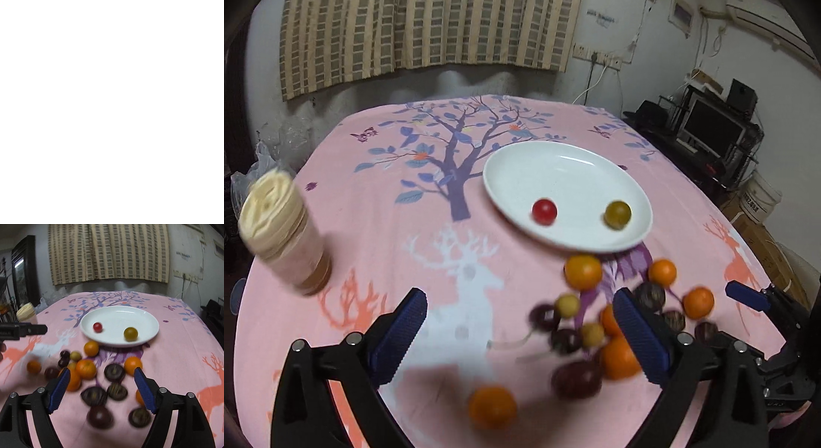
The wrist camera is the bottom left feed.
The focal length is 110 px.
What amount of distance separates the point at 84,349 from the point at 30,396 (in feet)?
0.648

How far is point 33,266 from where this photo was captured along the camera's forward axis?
1.035 meters

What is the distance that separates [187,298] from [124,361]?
1238 millimetres

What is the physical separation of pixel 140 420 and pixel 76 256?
52.08 inches

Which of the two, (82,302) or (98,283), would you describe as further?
(98,283)

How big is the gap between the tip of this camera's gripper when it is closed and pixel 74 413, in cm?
10.5

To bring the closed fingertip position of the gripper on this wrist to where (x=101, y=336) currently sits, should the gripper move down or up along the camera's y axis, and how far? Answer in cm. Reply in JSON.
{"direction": "up", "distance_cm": 4.2}

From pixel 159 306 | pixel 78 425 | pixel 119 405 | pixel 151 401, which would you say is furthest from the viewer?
pixel 159 306

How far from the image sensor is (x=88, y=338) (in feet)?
1.026

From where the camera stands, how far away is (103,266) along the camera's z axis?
90.5 cm

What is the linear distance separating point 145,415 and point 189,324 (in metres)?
0.408

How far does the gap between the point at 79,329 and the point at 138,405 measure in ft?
0.979

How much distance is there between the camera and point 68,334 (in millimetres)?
340

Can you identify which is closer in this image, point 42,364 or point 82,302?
point 42,364

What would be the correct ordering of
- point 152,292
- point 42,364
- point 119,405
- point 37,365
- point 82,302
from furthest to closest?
point 152,292, point 82,302, point 42,364, point 37,365, point 119,405

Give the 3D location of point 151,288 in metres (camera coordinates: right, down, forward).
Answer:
(0.449, -0.539, 1.061)

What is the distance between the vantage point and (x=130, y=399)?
0.537 ft

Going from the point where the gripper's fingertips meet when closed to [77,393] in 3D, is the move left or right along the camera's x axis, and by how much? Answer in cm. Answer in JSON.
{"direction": "left", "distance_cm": 5.3}

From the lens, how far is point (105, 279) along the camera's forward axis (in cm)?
111.4

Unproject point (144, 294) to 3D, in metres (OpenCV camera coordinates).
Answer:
(0.237, -0.301, 0.698)

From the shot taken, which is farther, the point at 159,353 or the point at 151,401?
the point at 159,353

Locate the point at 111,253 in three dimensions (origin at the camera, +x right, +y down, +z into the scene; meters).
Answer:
(0.014, -0.842, 0.852)

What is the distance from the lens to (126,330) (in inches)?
11.29

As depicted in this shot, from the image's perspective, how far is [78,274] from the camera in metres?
0.990

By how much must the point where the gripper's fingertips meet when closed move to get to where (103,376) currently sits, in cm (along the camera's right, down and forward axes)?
(-0.7, 4.1, 8.5)

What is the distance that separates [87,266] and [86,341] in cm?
94.4

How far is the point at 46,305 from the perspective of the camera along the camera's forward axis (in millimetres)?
1184
